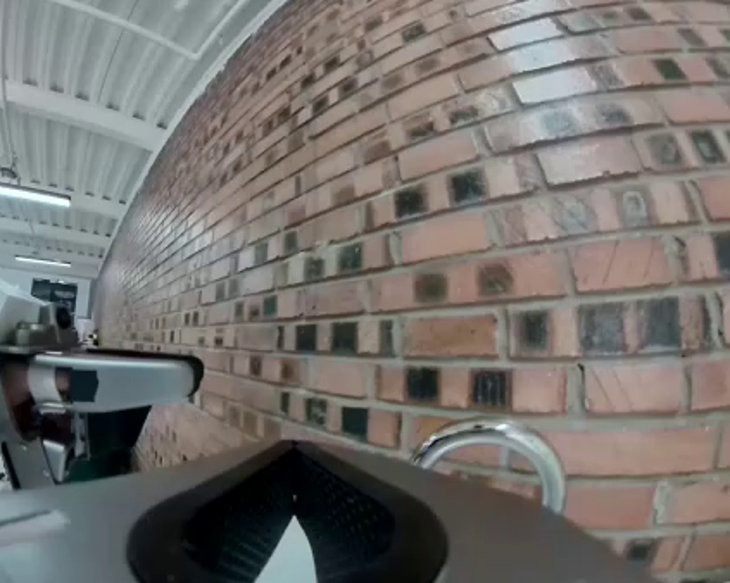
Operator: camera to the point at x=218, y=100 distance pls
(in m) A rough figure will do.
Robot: 0.88 m
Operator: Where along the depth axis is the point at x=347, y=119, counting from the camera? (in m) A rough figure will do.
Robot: 0.45 m
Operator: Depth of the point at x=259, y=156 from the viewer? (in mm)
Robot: 596 mm
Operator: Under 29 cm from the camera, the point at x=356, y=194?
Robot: no
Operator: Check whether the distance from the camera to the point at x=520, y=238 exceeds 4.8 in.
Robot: yes
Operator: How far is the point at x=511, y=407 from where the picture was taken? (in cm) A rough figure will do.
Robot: 26 cm
